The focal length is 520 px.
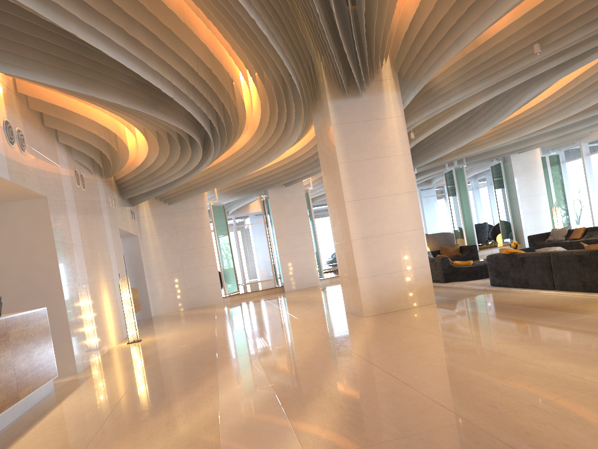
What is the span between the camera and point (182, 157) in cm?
1204

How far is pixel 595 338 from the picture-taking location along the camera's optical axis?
4.51m

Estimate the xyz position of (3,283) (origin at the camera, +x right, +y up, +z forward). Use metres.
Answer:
(-4.18, -0.83, 7.54)

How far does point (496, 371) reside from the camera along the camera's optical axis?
4017mm

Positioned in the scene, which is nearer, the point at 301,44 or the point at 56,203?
the point at 301,44

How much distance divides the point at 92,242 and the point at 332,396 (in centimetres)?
738

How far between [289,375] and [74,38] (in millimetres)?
4358

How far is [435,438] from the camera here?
9.56ft

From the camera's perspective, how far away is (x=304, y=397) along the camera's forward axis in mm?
4250

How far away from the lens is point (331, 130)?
855 centimetres

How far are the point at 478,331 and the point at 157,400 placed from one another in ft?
11.3

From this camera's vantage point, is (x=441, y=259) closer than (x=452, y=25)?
No

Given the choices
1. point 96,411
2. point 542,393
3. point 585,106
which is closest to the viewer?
point 542,393

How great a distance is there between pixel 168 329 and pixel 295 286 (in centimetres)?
658

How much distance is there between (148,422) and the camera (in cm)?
434

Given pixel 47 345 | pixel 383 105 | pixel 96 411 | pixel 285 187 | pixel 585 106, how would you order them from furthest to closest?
pixel 285 187 → pixel 585 106 → pixel 383 105 → pixel 47 345 → pixel 96 411

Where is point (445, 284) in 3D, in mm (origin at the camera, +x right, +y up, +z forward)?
(3119, -1279, 10978)

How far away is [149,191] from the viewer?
1538cm

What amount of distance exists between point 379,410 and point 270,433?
2.52 feet

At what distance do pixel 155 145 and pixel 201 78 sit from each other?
4.40 m

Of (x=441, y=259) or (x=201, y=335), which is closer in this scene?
(x=201, y=335)

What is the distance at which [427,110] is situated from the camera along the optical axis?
1058 centimetres

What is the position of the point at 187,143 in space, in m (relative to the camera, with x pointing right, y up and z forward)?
(-2.38, 1.72, 11.39)
